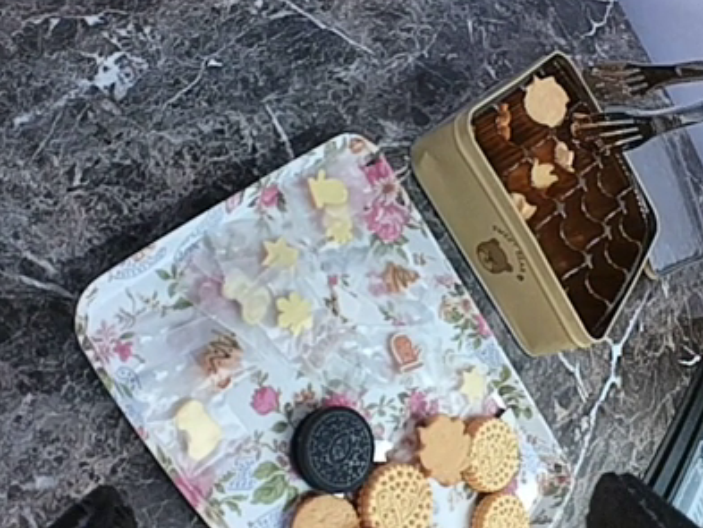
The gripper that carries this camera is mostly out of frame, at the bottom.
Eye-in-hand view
<question>300 millimetres forward along the gripper axis — would that still leave it short of the flowered tray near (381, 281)? Reply YES or NO.</question>
<answer>NO</answer>
<question>is the golden cookie near (494, 464) left of the jaws
Reply YES or NO.</question>
<answer>NO</answer>
<question>What's the straight-line gap from fingertip to the gold tin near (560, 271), in mm? Leave out the unit.</question>
<answer>348</answer>
<question>After a 100 millimetres push forward along its pointing axis, is the end effector still shy of the golden cookie near (494, 464)? Reply YES or NO.</question>
<answer>YES</answer>
<question>Whether the flowered tray is to the gripper's right. Reply YES or NO.</question>
<answer>YES</answer>
